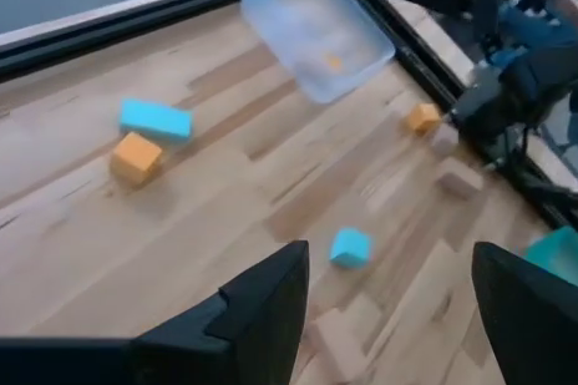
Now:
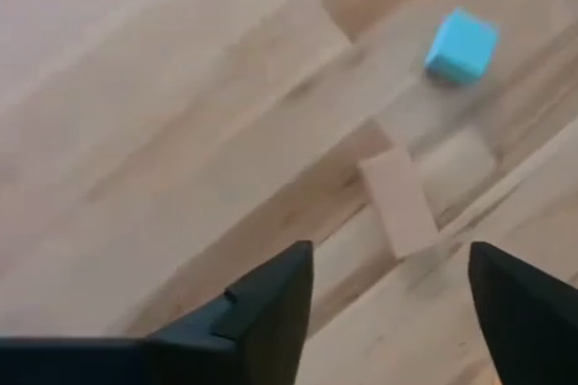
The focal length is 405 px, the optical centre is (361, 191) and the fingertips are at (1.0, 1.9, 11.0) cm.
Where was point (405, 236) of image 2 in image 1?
[349, 363]
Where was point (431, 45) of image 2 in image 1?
[332, 248]
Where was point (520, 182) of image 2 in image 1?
[397, 322]
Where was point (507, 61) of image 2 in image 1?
[373, 252]
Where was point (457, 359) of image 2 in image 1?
out of view
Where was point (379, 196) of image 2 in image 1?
[328, 339]
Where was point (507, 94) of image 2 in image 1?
[377, 270]
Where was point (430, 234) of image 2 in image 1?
[363, 359]
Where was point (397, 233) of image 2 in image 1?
[344, 362]
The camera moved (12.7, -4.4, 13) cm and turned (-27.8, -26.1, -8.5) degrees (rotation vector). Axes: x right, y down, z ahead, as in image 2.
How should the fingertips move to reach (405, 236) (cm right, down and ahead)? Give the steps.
In image 1: (349, 363)
Lens distortion: small
Corrected for the turn = (349, 363) rotated by (27.8, 26.1, 8.5) degrees = (529, 170)
Parallax in x = 529 - 405 = 124 px
Pixels from centre = 529 - 361 = 168 px
Depth = (focal length · move right - pixels from centre · move ahead) / parallax = (405 · 12.7 - 168 · 13) / 124 = (5143.5 - 2184) / 124 = 2959.5 / 124 = 23.9 cm
Right of the camera = (x - centre x) · depth / focal length = (405 - 361) · 23.9 / 405 = 2.6 cm
Down from the camera = (y - centre y) · depth / focal length = (236 - 191) · 23.9 / 405 = 2.7 cm
From the fingertips = (right, down, depth) - fingertips = (2.6, 2.7, 23.9) - (1.0, 1.9, 11.0) = (1.6, 0.8, 12.9) cm
Between the fingers? no
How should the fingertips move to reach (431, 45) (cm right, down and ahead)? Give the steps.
In image 1: (332, 248)
Lens distortion: small
Corrected for the turn = (332, 248) rotated by (27.8, 26.1, 8.5) degrees = (539, 49)
Parallax in x = 539 - 431 = 108 px
Pixels from centre = 539 - 361 = 178 px
Depth = (focal length · move right - pixels from centre · move ahead) / parallax = (405 · 12.7 - 178 · 13) / 108 = (5143.5 - 2314) / 108 = 2829.5 / 108 = 26.2 cm
Right of the camera = (x - centre x) · depth / focal length = (431 - 361) · 26.2 / 405 = 4.5 cm
Down from the camera = (y - centre y) · depth / focal length = (45 - 191) · 26.2 / 405 = -9.4 cm
From the fingertips = (right, down, depth) - fingertips = (4.5, -9.4, 26.2) - (1.0, 1.9, 11.0) = (3.5, -11.3, 15.2) cm
Between the fingers? no
